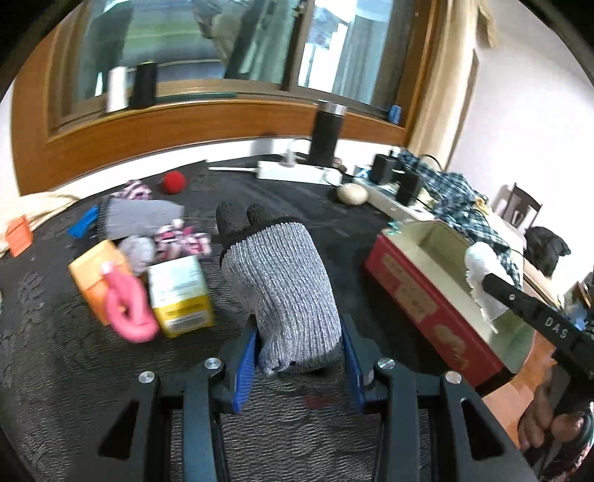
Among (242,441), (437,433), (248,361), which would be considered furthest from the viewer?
(242,441)

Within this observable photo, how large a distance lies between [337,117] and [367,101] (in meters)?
0.711

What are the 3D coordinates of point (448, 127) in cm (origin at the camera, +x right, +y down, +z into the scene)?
(83.6, -75.5, 92.1)

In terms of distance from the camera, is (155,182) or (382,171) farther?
(382,171)

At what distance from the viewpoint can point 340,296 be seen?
24.9 cm

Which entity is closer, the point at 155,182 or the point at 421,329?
the point at 421,329

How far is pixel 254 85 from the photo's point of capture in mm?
540

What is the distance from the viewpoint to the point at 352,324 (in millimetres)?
107

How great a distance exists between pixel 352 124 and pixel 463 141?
6.514 ft

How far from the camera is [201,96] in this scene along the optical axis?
421 mm

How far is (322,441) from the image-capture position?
131mm

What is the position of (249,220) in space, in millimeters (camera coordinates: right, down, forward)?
(-30, -24, 130)

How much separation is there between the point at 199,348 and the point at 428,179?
2.678 feet

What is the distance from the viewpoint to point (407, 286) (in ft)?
0.773

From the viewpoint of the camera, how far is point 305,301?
0.101 metres

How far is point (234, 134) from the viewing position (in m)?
0.511

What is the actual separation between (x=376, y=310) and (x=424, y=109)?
4.115 ft
